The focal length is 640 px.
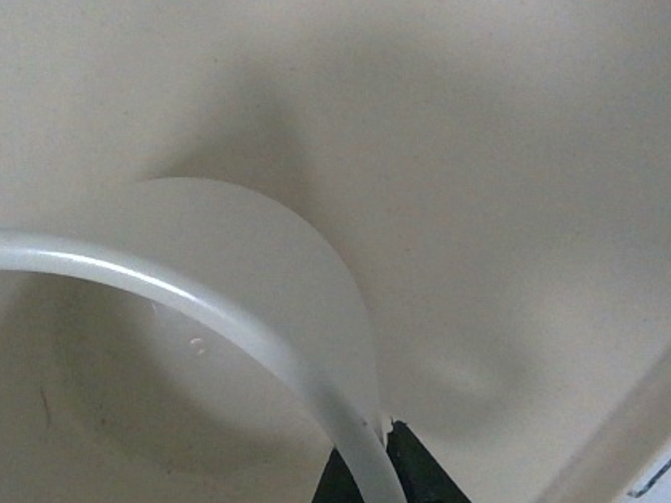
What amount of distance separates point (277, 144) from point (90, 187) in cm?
5.3

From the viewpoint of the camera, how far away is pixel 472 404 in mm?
190

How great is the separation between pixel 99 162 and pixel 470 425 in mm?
132

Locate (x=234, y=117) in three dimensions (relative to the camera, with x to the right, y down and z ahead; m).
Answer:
(-0.028, -0.036, 0.173)

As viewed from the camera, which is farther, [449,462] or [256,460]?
[449,462]

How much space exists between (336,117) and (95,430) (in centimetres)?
10.6

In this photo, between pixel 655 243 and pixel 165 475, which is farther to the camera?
pixel 655 243

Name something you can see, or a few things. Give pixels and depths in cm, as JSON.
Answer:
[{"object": "plate", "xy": [504, 142], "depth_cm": 18.1}]

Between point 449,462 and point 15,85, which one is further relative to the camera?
point 449,462

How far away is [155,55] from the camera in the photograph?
0.170m

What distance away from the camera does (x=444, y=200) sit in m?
0.181

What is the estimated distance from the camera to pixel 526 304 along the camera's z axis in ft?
0.615

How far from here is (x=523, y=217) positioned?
184 millimetres

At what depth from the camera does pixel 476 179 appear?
0.595 feet

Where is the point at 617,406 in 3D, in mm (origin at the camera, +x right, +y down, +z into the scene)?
(85, 47, 193)

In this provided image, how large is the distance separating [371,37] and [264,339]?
0.413 ft

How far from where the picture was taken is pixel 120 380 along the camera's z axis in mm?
167

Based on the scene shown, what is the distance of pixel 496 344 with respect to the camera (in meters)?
0.188
